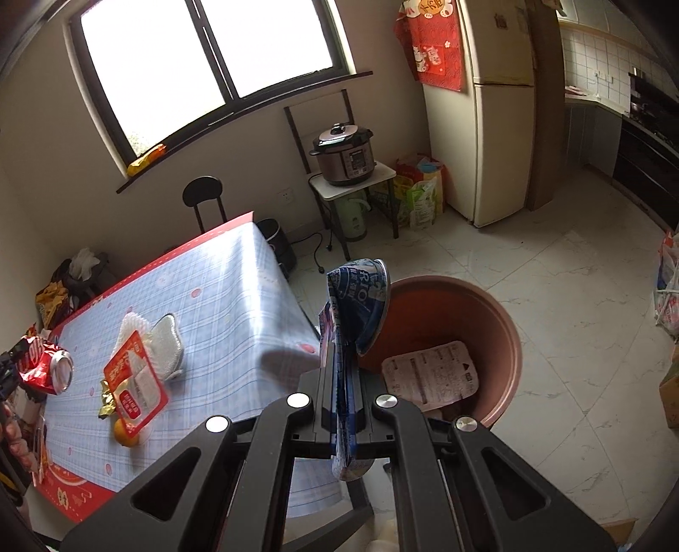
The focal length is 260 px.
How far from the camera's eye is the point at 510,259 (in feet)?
3.898

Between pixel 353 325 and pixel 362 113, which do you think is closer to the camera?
pixel 353 325

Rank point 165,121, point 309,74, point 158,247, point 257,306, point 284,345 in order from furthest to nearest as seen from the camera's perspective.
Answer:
1. point 158,247
2. point 309,74
3. point 165,121
4. point 257,306
5. point 284,345

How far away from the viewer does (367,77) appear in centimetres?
114.0

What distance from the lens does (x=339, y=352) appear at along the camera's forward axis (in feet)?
0.352

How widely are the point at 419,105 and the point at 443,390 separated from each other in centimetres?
163.6

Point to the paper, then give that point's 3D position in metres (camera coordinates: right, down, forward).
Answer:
[429,373], at (0.155, 0.154, 0.407)

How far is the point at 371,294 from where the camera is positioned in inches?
4.48

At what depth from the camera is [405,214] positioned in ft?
4.799

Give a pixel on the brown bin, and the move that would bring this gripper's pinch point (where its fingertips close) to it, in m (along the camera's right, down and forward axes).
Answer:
(500,323), offset (0.232, 0.023, 0.190)

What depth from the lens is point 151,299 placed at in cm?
52.2

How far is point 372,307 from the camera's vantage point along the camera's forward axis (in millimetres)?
114

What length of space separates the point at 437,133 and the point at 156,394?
165.2 centimetres

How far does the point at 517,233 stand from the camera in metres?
1.284

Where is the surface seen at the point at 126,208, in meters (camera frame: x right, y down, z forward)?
(-1.217, -0.425, 1.094)

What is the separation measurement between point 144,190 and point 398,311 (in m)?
1.466

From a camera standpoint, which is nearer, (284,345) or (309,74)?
(284,345)

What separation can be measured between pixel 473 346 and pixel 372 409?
405mm

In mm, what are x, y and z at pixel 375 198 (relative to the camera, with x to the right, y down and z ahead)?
(234, -515, 1546)
